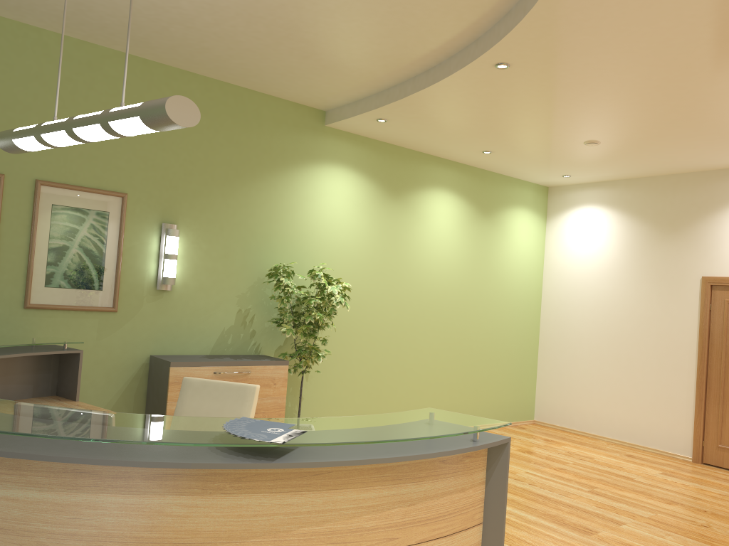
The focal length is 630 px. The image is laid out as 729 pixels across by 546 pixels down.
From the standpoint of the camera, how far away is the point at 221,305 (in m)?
5.86

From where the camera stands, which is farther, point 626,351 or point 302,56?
point 626,351

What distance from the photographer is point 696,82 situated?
182 inches

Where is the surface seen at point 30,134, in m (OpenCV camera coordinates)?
(-1.66, -0.69, 3.14)

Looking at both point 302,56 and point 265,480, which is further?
point 302,56

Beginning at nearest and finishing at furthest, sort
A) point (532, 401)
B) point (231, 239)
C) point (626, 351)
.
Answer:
1. point (231, 239)
2. point (626, 351)
3. point (532, 401)

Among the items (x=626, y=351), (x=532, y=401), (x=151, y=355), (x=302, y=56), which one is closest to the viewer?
(x=302, y=56)

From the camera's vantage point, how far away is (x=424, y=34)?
14.7ft

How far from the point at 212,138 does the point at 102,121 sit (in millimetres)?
3074

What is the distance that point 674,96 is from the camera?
494 centimetres

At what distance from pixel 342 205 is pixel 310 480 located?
15.9ft

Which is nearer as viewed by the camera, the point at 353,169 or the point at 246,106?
the point at 246,106

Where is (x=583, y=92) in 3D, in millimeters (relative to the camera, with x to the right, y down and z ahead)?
(1731, -1432, 4991)

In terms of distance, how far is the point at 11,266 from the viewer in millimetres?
4778

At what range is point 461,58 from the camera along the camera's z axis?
470 cm

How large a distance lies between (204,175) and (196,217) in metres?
0.39

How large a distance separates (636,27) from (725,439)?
16.8 ft

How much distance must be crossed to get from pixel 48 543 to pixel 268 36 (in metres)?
3.82

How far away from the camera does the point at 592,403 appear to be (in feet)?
26.9

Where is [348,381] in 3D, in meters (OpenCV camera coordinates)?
(-0.17, 1.17, 6.80)

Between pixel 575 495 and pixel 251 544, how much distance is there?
4295mm

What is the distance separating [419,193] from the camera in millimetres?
7413

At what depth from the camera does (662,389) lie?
751 centimetres
